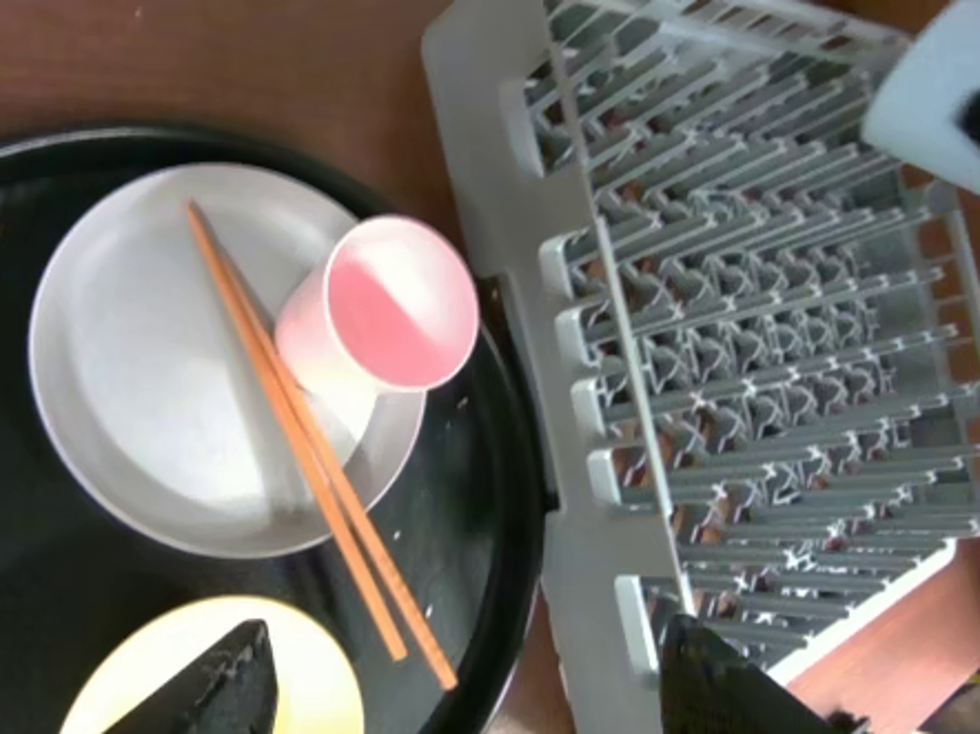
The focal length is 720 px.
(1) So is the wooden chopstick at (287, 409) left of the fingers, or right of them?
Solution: left
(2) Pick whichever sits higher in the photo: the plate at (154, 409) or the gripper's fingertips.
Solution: the plate at (154, 409)
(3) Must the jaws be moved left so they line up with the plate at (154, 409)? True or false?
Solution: true
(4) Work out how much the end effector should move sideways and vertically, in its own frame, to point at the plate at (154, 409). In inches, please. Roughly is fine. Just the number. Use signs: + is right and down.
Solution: (-6, 3)
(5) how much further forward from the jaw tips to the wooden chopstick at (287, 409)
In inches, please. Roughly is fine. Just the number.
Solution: 9
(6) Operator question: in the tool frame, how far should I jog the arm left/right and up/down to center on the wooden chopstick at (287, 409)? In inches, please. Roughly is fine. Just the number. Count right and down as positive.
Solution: (-4, 3)
